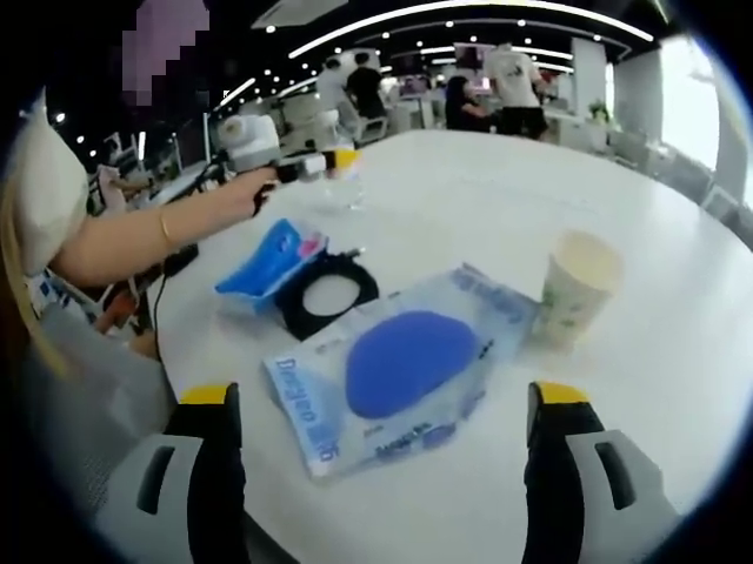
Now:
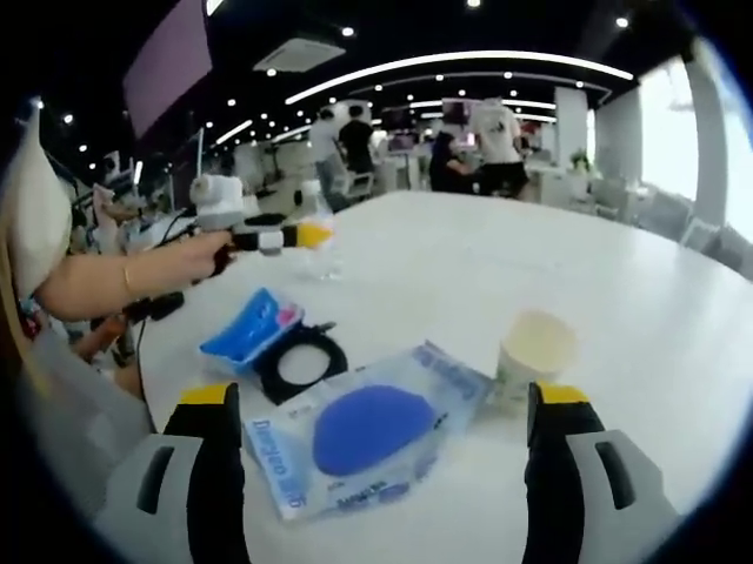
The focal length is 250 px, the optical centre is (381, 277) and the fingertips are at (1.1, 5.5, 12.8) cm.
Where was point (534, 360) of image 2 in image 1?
[587, 275]
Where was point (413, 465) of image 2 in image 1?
[459, 402]
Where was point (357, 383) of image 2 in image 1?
[391, 310]
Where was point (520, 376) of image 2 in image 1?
[569, 297]
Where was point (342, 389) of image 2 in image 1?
[375, 318]
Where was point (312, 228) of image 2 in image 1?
[347, 152]
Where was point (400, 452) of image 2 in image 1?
[444, 387]
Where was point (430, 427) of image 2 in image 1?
[474, 356]
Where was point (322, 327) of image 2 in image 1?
[349, 254]
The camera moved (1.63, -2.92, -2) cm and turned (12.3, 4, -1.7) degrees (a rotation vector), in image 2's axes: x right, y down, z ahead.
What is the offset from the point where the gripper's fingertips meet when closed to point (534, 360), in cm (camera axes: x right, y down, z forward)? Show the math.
Same point in image 1: (587, 275)
Lens distortion: too large to triangulate
Depth ≈ 15.1 cm
Right of the camera ≈ 11.2 cm
Down from the camera ≈ 6.1 cm
Offset = (right, down, depth) - fingertips = (11.2, 6.1, 15.1) - (1.1, 5.5, 12.8) = (10.1, 0.6, 2.3) cm
Between the fingers? no
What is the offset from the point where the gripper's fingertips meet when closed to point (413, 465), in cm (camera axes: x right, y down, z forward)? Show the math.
Same point in image 1: (459, 402)
Lens distortion: too large to triangulate
Depth ≈ 15.4 cm
Right of the camera ≈ 2.5 cm
Down from the camera ≈ 14.8 cm
Offset = (right, down, depth) - fingertips = (2.5, 14.8, 15.4) - (1.1, 5.5, 12.8) = (1.4, 9.3, 2.6) cm
Between the fingers? no
